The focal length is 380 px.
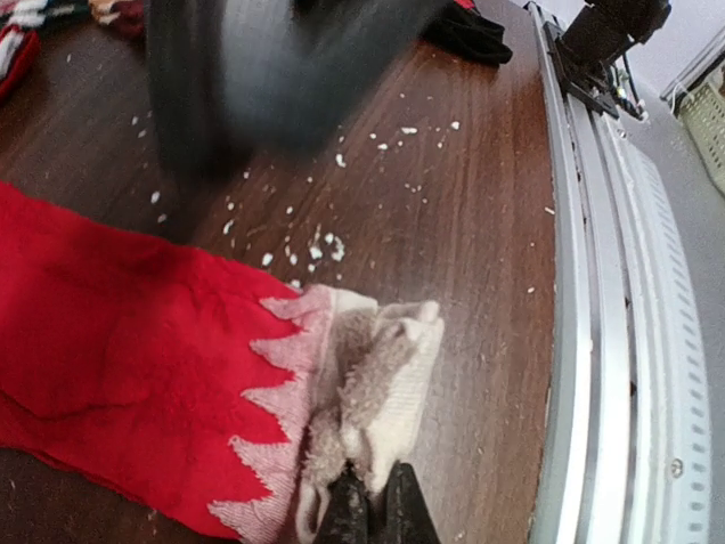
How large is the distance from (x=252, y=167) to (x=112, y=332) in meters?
0.082

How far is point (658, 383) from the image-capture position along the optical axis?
15.0cm

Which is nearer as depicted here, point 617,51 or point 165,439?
point 165,439

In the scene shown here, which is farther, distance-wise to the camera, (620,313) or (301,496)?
(620,313)

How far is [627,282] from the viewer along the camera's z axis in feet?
0.589

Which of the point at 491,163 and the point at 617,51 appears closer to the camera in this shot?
the point at 491,163

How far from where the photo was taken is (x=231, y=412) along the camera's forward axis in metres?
0.085

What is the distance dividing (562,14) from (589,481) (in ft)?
2.105

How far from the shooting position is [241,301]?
0.331 ft

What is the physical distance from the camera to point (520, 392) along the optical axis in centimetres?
12.8

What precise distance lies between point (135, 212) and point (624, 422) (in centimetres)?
21.6

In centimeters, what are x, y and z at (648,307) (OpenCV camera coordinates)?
(16.1, 1.9, 17.5)

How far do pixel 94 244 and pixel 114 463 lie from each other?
6.5cm

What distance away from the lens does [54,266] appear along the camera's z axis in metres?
0.091

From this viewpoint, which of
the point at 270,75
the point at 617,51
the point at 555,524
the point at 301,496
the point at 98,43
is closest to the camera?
the point at 270,75

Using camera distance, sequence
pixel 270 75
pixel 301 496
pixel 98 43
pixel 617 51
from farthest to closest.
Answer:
pixel 617 51, pixel 98 43, pixel 301 496, pixel 270 75

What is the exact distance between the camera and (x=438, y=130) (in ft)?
0.611

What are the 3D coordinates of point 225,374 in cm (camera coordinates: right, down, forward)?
(-3.5, 2.6, 9.0)

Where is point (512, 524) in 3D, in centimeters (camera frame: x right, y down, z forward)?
(5.0, 8.5, 10.3)

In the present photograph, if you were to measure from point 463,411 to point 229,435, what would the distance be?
2.96 inches

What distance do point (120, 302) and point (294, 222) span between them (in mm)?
65

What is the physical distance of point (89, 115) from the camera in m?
0.130

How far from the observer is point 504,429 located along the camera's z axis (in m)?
0.119
